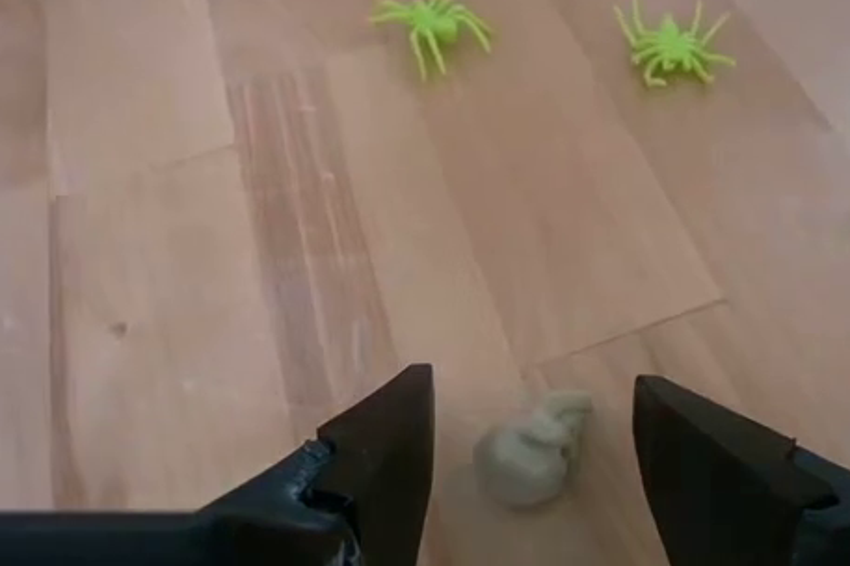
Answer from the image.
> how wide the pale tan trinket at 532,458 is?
The pale tan trinket at 532,458: about 17mm.
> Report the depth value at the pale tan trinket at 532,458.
114mm, roughly.
